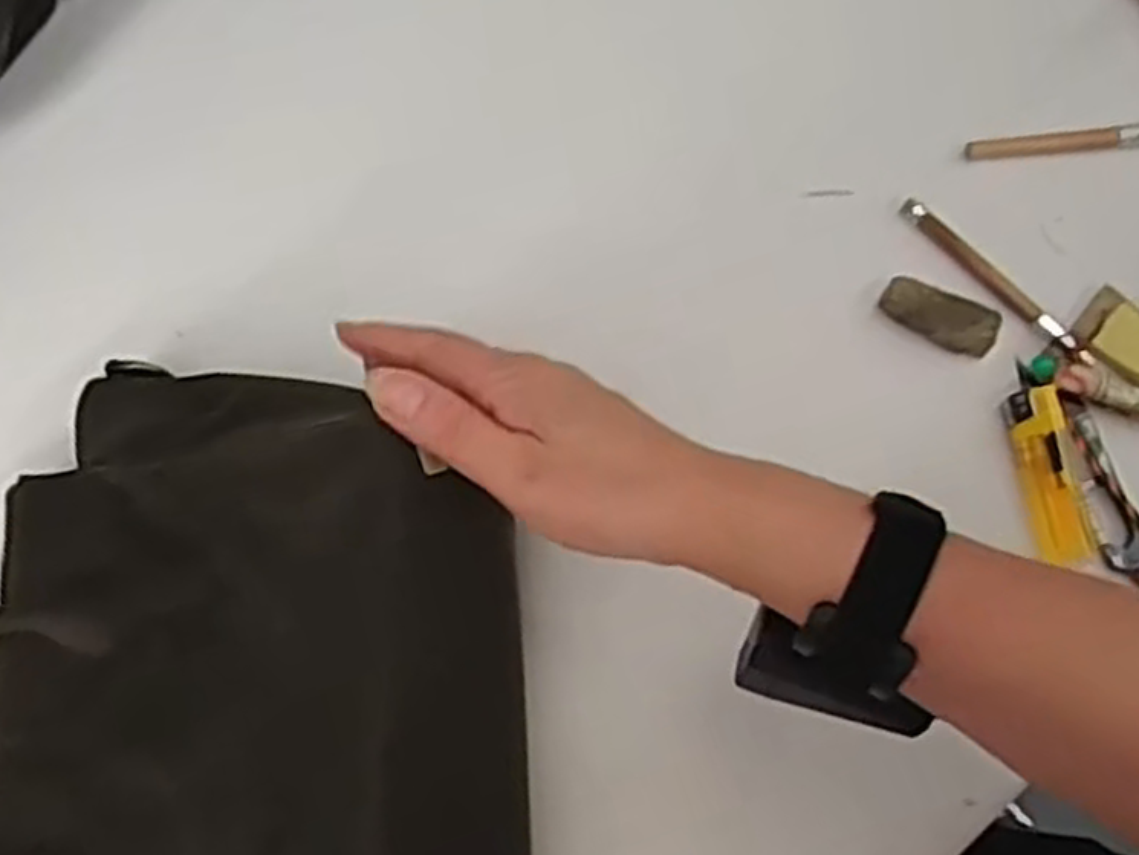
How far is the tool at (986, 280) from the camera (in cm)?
50.8
